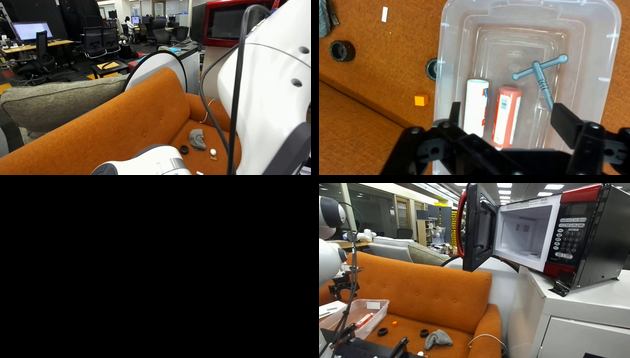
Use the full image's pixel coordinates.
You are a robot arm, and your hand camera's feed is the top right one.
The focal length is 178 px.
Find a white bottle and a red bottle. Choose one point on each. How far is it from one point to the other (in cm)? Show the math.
White bottle: at (475, 109), depth ≈ 43.2 cm
Red bottle: at (506, 117), depth ≈ 42.9 cm
Offset in the image plane ≈ 7.5 cm
Depth offset = 43.2 − 42.9 = 0.3 cm
Total distance = √(offset in the image plane² + depth offset²) = √(7.5² + 0.3²) = 7.5 cm
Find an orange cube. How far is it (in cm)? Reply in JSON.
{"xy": [421, 100], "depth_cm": 48.1}
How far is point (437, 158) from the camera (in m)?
0.117
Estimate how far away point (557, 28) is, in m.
0.418
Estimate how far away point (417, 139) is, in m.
0.101
